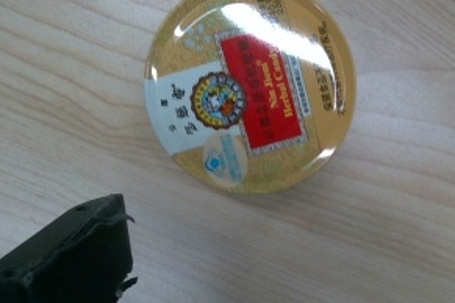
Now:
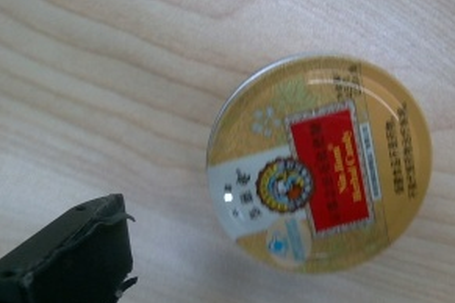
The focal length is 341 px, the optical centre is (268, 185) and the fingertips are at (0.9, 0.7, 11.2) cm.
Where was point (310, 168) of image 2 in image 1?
[241, 84]
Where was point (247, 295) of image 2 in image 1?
[197, 244]
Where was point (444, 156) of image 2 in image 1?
[379, 98]
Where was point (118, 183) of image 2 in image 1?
[69, 121]
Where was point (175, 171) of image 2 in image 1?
[125, 109]
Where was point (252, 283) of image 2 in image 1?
[197, 228]
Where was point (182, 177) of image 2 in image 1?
[131, 115]
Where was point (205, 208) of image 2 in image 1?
[152, 148]
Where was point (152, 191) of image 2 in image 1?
[102, 130]
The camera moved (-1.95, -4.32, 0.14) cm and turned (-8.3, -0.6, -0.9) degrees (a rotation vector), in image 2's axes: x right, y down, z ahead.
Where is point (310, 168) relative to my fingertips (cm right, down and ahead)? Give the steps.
Same point in image 1: (241, 84)
Lens distortion: small
With the camera's turn undone = (241, 84) rotated by (8.3, 0.6, 0.9) degrees = (245, 27)
Disparity in y = 27 − 168 = -141 px
Pixels from centre = 27 − 185 = -158 px
Depth = (focal length × move down − pixels from centre × move ahead) / disparity = (341 × (-4.32) − (-158) × 0.14) / (-141) = (-1473.12 − (-22.12)) / (-141) = -1451 / (-141) = 10.3 cm
Right of the camera = (x − centre x) × depth / focal length = (310 − 268) × 10.3 / 341 = 1.3 cm
Down from the camera = (y − centre y) × depth / focal length = (168 − 185) × 10.3 / 341 = -0.5 cm
Offset = (right, down, depth) − fingertips = (1.3, -0.5, 10.3) − (0.9, 0.7, 11.2) = (0.4, -1.2, -0.9) cm
Would closing now pinch that exact spot? maybe
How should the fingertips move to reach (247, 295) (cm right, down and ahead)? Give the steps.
Same point in image 1: (197, 244)
Lens distortion: small
With the camera's turn undone = (197, 244) rotated by (8.3, 0.6, 0.9) degrees = (201, 193)
Disparity in y = 193 − 295 = -102 px
Pixels from centre = 193 − 185 = 8 px
Depth = (focal length × move down − pixels from centre × move ahead) / disparity = (341 × (-4.32) − 8 × 0.14) / (-102) = (-1473.12 − 1.12) / (-102) = -1474.24 / (-102) = 14.5 cm
Right of the camera = (x − centre x) × depth / focal length = (247 − 268) × 14.5 / 341 = -0.9 cm
Down from the camera = (y − centre y) × depth / focal length = (295 − 185) × 14.5 / 341 = 4.7 cm
Offset = (right, down, depth) − fingertips = (-0.9, 4.7, 14.5) − (0.9, 0.7, 11.2) = (-1.8, 4.0, 3.3) cm
Would closing now pinch that exact spot? no
